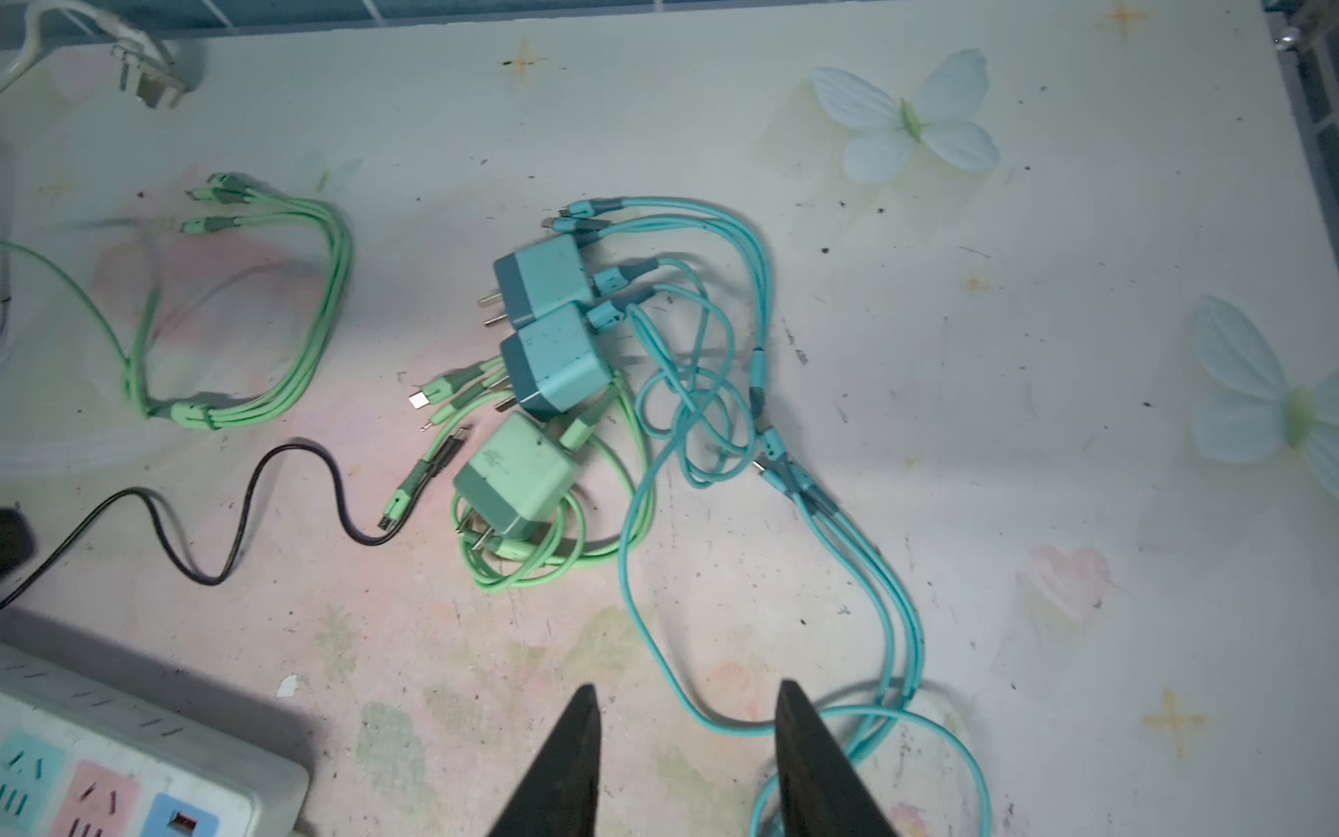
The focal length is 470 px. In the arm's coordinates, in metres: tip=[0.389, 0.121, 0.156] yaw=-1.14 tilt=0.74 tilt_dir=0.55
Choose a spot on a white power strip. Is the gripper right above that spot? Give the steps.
White power strip: pixel (174, 768)
Going straight down, the gripper lands at: (706, 628)
Error right in the image ≈ -0.235 m
Error up in the image ≈ -0.052 m
Image right, in the arm's axes = (cos(yaw), sin(yaw)) = (cos(-1.14), sin(-1.14)) = (0.418, -0.909)
Image up, in the arm's axes = (-sin(yaw), cos(yaw)) = (0.909, 0.418)
Move = error right · image right + error up · image up = -0.235 · (0.418, -0.909) + (-0.052) · (0.909, 0.418) = (-0.145, 0.192) m
Target = tip + move = (0.389, 0.121) + (-0.145, 0.192) = (0.244, 0.313) m
Length of the move = √((-0.145)² + 0.192²) = 0.241 m
Lined up (within 0.02 m)? 0.241 ≥ 0.02, so no
